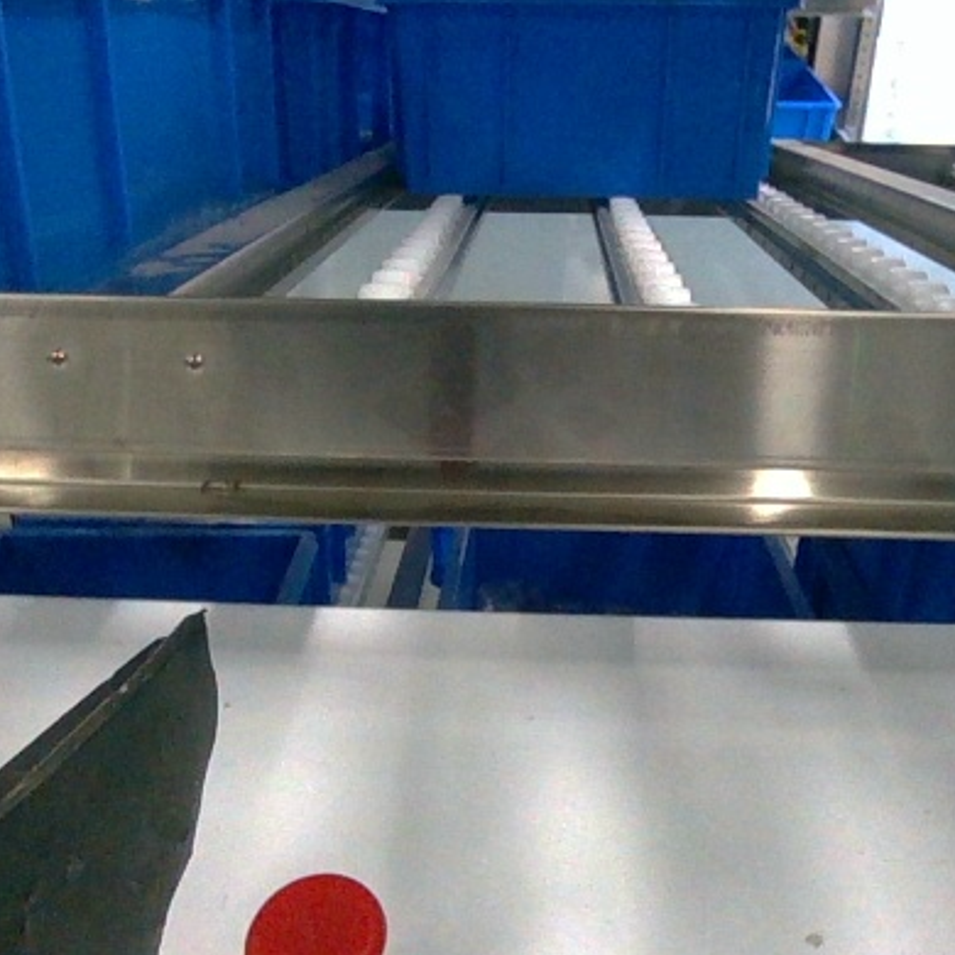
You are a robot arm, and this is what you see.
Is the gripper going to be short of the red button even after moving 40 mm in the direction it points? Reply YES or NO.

YES.

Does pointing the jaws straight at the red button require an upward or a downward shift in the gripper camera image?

Down.

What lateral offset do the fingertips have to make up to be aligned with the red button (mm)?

Left 60 mm.

